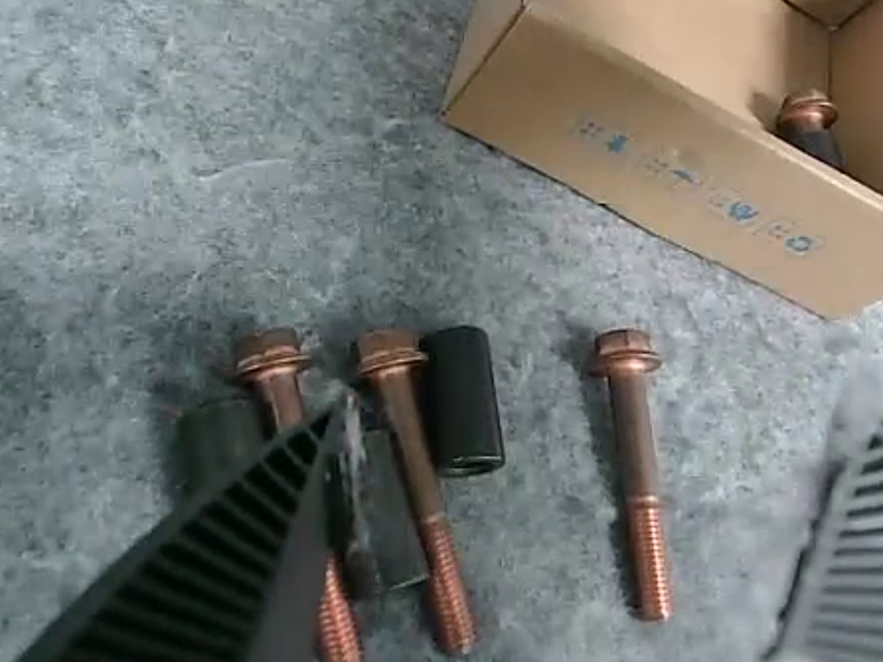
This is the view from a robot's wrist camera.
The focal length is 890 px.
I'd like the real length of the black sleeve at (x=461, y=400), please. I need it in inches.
1.4 in
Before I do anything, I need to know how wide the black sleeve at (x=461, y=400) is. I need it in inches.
0.7 in
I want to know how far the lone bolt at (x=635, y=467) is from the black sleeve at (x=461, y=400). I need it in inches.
2.1 in
